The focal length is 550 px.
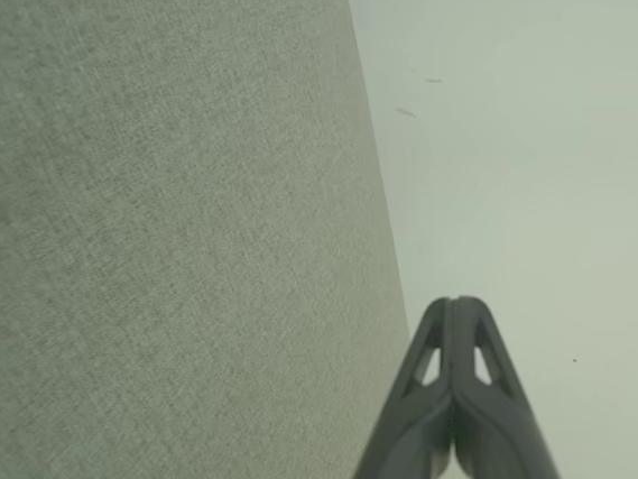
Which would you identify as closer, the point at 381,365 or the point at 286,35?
the point at 286,35

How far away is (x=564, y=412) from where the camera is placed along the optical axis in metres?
0.683

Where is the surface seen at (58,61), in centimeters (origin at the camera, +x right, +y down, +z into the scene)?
(-7.2, -5.0, 17.8)

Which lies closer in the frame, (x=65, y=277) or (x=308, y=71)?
(x=65, y=277)

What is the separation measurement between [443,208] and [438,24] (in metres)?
0.195

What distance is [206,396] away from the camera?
0.228 m

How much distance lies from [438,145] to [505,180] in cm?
8.3

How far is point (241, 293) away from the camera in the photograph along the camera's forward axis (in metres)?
0.256

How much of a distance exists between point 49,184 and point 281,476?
17.8cm

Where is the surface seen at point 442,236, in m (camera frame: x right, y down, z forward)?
(0.148, -0.005, 0.636)

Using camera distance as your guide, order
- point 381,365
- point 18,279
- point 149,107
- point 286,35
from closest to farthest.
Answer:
point 18,279, point 149,107, point 286,35, point 381,365

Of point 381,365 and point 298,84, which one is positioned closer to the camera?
point 298,84

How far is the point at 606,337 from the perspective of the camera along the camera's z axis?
2.005 feet

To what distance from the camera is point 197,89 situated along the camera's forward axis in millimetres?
238

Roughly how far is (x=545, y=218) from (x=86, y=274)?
52.0cm

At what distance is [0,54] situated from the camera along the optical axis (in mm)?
162

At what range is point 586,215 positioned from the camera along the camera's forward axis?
566 millimetres

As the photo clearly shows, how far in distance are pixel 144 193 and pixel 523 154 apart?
1.508 feet

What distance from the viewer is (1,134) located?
0.161m

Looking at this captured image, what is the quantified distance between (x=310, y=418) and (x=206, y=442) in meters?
0.093

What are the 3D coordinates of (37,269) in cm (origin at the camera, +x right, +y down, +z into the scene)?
(-7.6, 0.9, 16.8)

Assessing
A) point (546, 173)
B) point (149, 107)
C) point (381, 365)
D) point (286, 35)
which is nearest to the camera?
point (149, 107)

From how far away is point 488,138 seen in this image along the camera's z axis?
0.569 m
